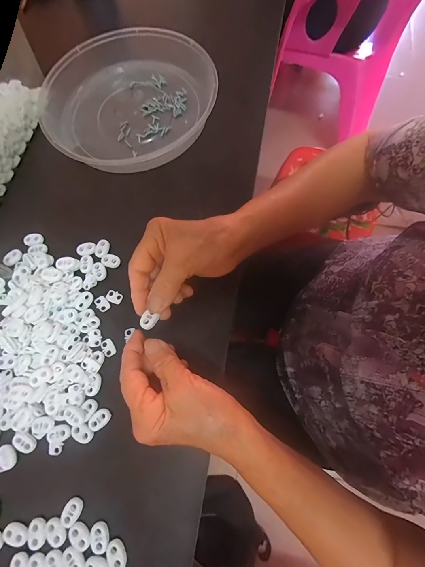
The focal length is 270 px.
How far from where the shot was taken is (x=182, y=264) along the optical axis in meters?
0.229

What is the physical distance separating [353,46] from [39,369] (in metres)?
1.202

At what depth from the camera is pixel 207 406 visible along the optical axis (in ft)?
0.669

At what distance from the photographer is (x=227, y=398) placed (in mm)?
218

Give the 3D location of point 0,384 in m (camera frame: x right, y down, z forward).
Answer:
(-0.223, 0.106, 0.285)

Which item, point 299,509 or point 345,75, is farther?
point 345,75

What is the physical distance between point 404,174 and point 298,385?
27.6 cm

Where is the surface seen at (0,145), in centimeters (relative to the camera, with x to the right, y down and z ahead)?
(-26.6, -17.3, 34.2)

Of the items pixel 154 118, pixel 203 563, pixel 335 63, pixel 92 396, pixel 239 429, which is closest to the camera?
pixel 239 429

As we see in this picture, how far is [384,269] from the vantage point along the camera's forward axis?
0.253 m

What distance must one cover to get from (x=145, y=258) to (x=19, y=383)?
18.2cm

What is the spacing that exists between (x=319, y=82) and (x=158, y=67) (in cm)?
120.7

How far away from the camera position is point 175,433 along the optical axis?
0.643 feet

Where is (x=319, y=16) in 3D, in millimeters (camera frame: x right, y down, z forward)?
(299, -743, 757)

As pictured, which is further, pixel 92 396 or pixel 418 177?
pixel 92 396

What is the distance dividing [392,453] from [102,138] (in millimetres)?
488

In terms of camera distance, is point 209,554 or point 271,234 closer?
point 271,234

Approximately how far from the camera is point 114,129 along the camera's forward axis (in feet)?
1.265

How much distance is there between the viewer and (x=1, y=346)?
0.291 meters

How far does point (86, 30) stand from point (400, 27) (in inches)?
34.79

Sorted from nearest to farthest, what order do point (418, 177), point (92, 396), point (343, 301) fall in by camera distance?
point (418, 177)
point (92, 396)
point (343, 301)

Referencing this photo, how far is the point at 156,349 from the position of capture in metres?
0.240

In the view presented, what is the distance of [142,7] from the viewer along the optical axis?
1.694 feet
